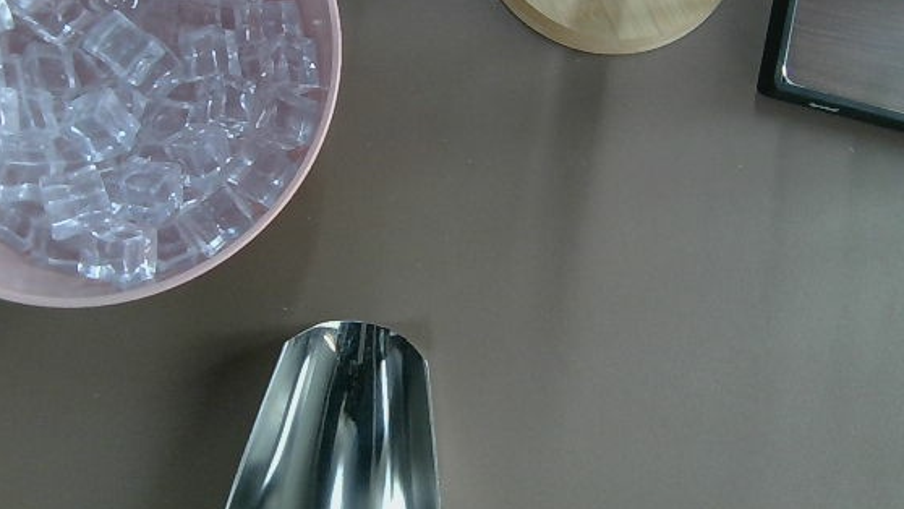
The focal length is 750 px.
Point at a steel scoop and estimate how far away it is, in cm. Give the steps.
Location: (334, 487)
Opposite edges: (247, 444), (433, 444)
Apparent size = 433 − 247 = 186 px
Real size ≈ 8.4 cm
Distance from the camera = focal length × real size ÷ apparent size = 750 × 8.4 ÷ 186 = 33.9 cm
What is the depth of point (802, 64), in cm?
40.2
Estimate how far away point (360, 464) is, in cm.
34.3
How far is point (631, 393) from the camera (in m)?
0.379
